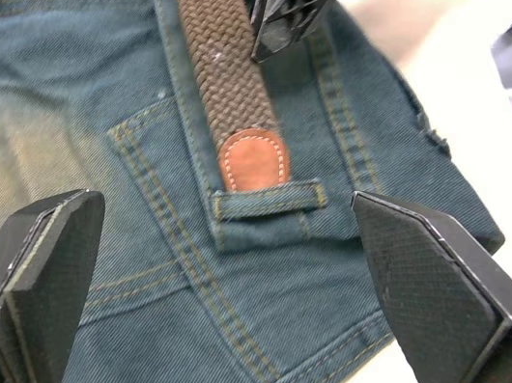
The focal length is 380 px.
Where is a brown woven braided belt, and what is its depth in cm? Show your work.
Pixel: (250, 148)
Edge pixels: (196, 77), (254, 62)
Apparent span = sqrt((254 - 196)**2 + (77 - 62)**2) = 60 px
True span ~ 2.6 cm
Distance from the camera = focal length * true span / apparent span = 380 * 2.6 / 60 = 16.5 cm
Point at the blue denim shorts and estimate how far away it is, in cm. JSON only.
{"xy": [48, 83], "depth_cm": 16.9}
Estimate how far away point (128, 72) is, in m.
0.173
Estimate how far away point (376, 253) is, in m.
0.103
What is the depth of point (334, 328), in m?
0.134
